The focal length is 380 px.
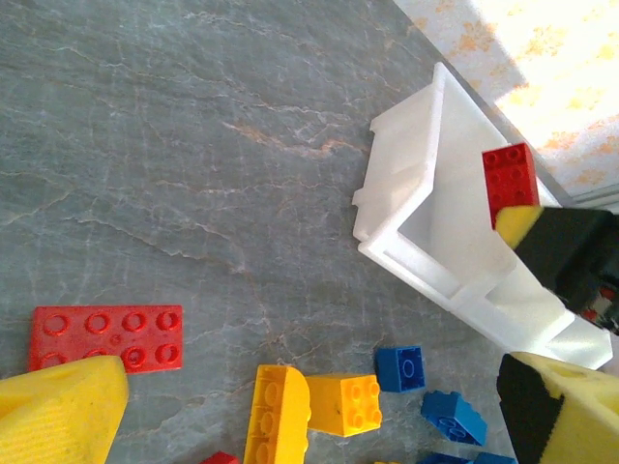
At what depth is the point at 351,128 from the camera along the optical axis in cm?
35.7

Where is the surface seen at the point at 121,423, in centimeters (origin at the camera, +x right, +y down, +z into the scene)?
(-8.9, 9.3, 18.3)

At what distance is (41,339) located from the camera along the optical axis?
156mm

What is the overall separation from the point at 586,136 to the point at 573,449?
779 millimetres

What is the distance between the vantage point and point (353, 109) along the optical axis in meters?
0.367

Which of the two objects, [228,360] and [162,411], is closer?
[162,411]

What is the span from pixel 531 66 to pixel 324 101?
0.414m

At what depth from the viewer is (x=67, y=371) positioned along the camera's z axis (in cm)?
8.2

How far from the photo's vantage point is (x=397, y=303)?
1.103ft

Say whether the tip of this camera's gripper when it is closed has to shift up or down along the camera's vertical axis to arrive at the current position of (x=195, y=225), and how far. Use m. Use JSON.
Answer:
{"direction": "up", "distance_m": 0.039}

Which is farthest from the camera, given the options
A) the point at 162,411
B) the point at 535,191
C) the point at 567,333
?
the point at 567,333

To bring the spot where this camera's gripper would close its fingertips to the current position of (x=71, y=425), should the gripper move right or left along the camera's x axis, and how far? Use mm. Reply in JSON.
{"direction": "left", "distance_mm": 48}

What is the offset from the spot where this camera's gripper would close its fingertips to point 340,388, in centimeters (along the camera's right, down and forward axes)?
(2.0, 5.8, 13.2)

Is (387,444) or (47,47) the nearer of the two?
(47,47)

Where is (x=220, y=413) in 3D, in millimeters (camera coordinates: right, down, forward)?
(-48, 102, 215)

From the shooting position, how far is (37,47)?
0.201m

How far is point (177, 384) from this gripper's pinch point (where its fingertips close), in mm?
139

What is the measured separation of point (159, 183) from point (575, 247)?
25.8 cm

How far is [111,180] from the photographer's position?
8.22 inches

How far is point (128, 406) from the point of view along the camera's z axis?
187mm

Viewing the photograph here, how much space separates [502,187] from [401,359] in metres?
0.156

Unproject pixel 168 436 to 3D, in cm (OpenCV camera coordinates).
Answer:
(-7.0, 10.5, 19.5)

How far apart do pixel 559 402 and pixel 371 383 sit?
0.575 ft

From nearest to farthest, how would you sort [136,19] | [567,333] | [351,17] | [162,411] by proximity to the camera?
[162,411], [136,19], [351,17], [567,333]

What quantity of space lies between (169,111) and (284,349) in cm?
17.1

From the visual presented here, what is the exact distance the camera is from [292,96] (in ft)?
1.042

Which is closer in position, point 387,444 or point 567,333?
point 387,444
